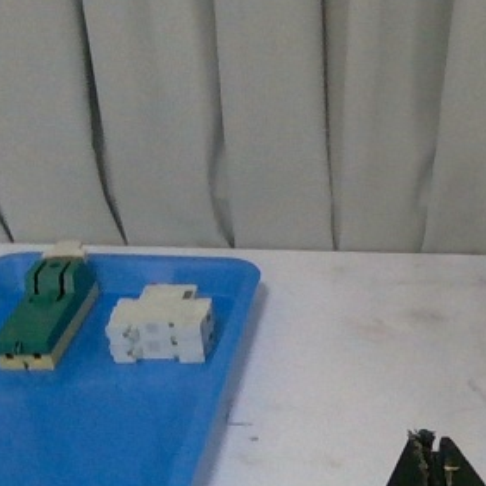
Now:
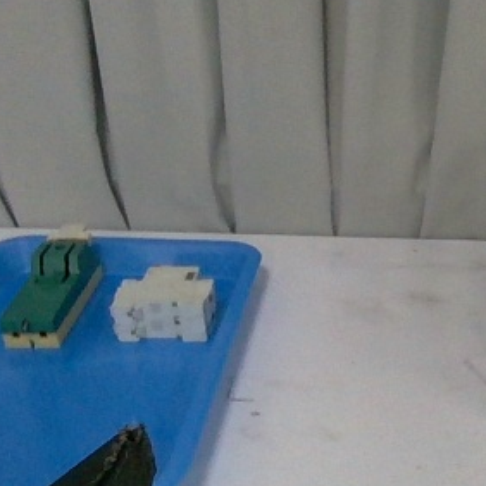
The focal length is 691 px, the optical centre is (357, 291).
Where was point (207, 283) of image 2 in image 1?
[205, 302]
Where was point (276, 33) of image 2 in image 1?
[275, 46]
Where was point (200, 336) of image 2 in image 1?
[198, 357]
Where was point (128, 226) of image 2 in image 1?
[125, 241]
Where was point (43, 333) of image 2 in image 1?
[37, 354]
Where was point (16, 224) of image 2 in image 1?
[11, 240]
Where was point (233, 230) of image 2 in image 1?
[232, 245]
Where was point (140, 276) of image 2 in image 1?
[136, 295]
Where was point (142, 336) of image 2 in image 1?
[138, 358]
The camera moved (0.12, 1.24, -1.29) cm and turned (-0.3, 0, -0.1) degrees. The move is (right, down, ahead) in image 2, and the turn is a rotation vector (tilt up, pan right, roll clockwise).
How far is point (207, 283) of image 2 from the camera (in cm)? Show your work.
Same point in image 1: (205, 302)
Lens distortion: small
Without the rotation = (205, 302) rotated by (0.3, 0, 0.1) degrees = (205, 298)
Parallax in y = 298 - 283 = 15 px
Pixels from centre = 298 - 291 = 7 px
Depth = (focal length × move down - pixels from centre × move ahead) / parallax = (691 × 1.24 - 7 × (-1.29)) / 15 = (856.84 - (-9.03)) / 15 = 865.87 / 15 = 57.7 cm
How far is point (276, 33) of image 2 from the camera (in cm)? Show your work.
Same point in image 1: (275, 46)
Lens distortion: small
Without the rotation = (275, 46) rotated by (0.3, 0, 0.1) degrees = (275, 42)
Parallax in y = 42 - 33 = 9 px, too small to triangulate
Depth ≈ 61.6 cm
